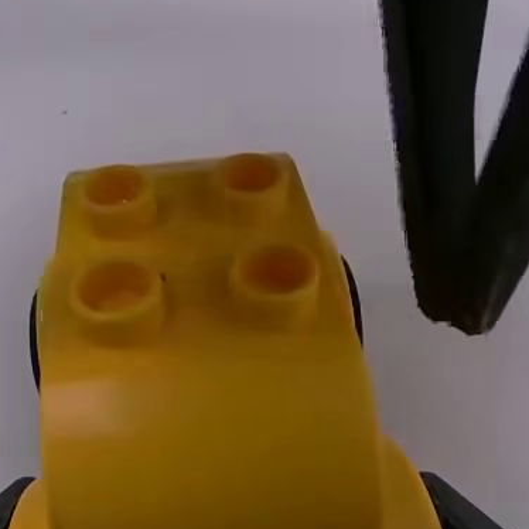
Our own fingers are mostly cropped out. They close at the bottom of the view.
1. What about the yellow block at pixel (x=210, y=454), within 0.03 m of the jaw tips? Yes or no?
no
